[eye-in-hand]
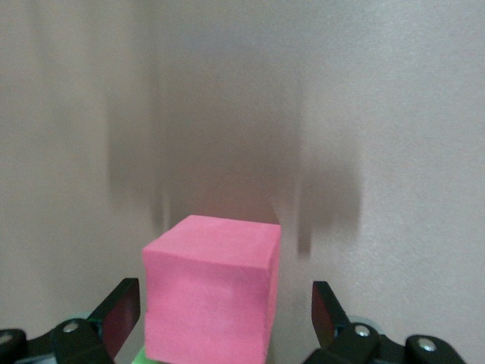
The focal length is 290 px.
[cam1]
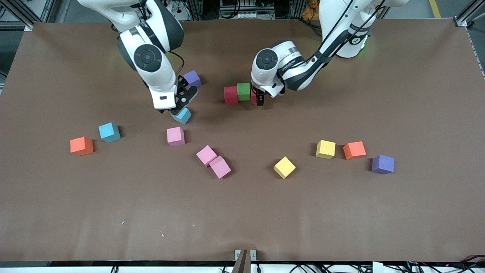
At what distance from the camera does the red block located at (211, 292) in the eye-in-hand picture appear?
5 in.

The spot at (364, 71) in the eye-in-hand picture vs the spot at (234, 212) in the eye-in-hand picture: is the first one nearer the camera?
Yes.

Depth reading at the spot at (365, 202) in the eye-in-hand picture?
7 in.

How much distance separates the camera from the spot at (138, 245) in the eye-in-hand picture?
8 in.

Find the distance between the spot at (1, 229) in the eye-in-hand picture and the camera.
9 in.

